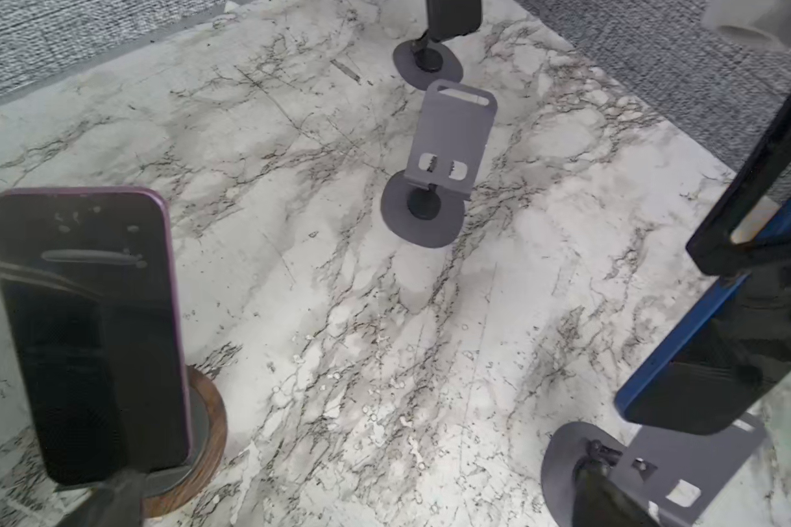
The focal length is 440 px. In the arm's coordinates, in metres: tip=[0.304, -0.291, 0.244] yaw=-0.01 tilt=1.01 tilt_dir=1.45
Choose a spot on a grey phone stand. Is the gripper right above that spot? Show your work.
Grey phone stand: at (412, 215)
Going straight down, the gripper lands at: (297, 506)
Error right in the picture ≈ 0.096 m
Error up in the picture ≈ 0.223 m
Picture right, in the arm's axes = (cos(yaw), sin(yaw)) = (cos(-0.01), sin(-0.01)) = (1.000, -0.010)
Picture up, in the arm's axes = (-sin(yaw), cos(yaw)) = (0.010, 1.000)
Move = error right × picture right + error up × picture up = 0.096 × (1.000, -0.010) + 0.223 × (0.010, 1.000) = (0.098, 0.222) m
Goal = tip + move = (0.304, -0.291) + (0.098, 0.222) = (0.402, -0.069) m
Distance to move = √(0.098² + 0.222²) = 0.243 m
Lined up (within 0.02 m)? 0.243 ≥ 0.02, so no
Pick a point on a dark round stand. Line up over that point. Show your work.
Dark round stand: at (174, 485)
Going straight down, the gripper lands at: (297, 506)
Error right in the picture ≈ -0.079 m
Error up in the picture ≈ 0.011 m
Picture right, in the arm's axes = (cos(yaw), sin(yaw)) = (cos(-0.01), sin(-0.01)) = (1.000, -0.010)
Picture up, in the arm's axes = (-sin(yaw), cos(yaw)) = (0.010, 1.000)
Move = error right × picture right + error up × picture up = -0.079 × (1.000, -0.010) + 0.011 × (0.010, 1.000) = (-0.079, 0.012) m
Goal = tip + move = (0.304, -0.291) + (-0.079, 0.012) = (0.225, -0.279) m
Distance to move = √((-0.079)² + 0.012²) = 0.080 m
Lined up before moving (within 0.02 m)? 0.080 ≥ 0.02, so no
